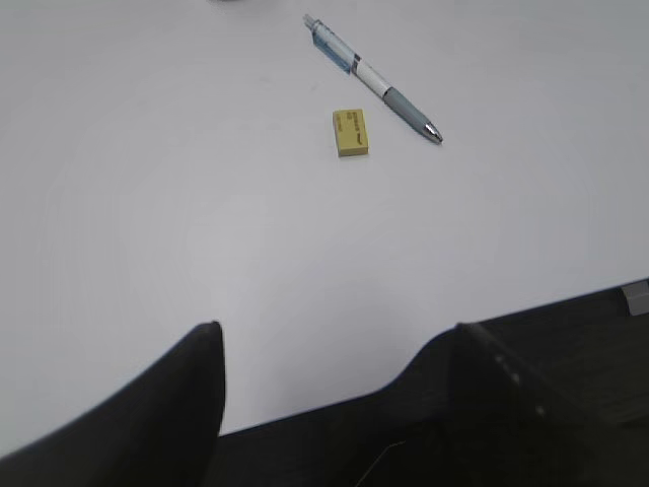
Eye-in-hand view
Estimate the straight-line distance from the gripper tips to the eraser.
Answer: It measures 25.3 cm.
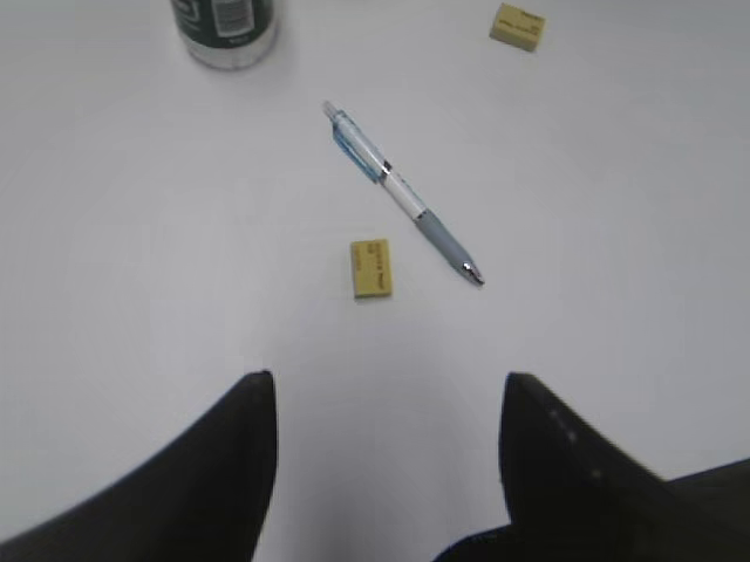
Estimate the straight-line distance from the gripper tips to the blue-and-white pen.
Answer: It measures 23.5 cm.
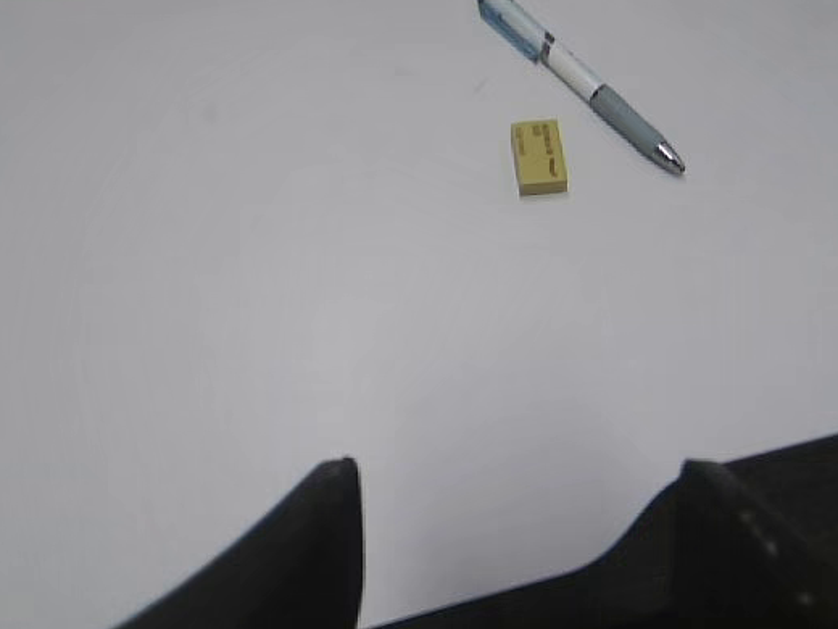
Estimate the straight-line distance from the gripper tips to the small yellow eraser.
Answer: It measures 25.2 cm.
